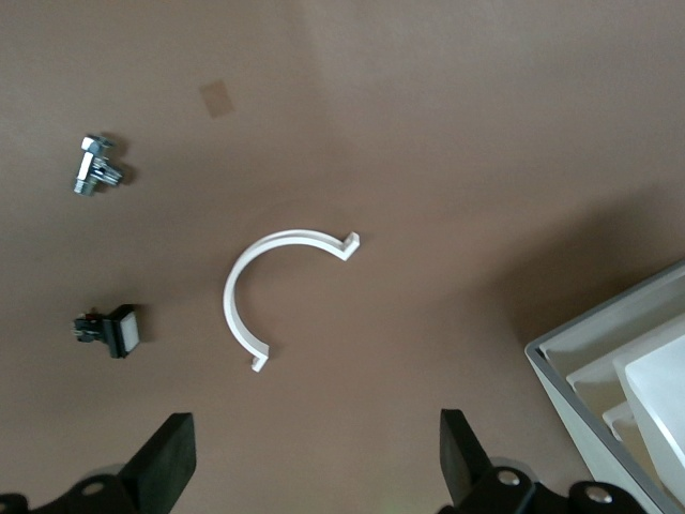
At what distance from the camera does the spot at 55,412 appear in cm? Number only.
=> 49.6
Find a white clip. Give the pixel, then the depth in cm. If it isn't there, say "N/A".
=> 234,296, 46.3 cm
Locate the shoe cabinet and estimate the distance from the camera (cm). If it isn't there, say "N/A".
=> N/A
